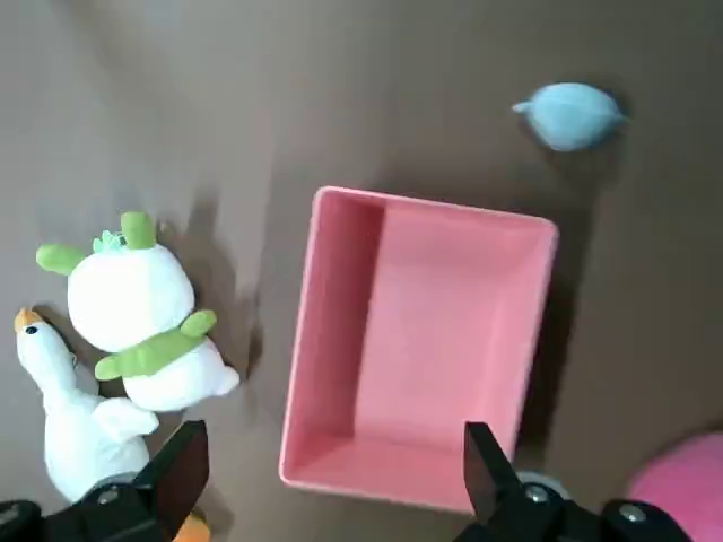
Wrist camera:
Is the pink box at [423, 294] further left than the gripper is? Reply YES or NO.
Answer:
NO
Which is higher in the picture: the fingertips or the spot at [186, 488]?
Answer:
the fingertips
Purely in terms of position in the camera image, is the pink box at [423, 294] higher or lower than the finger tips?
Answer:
higher
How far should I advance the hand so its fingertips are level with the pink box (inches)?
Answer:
15.0 inches
